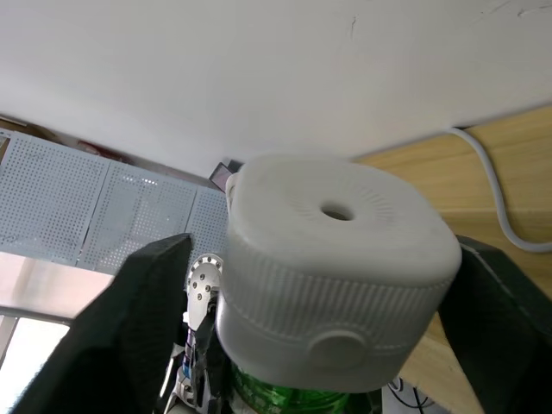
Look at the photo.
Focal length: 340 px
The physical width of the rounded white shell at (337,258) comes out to 50 millimetres.
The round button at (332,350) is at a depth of 73 millimetres.
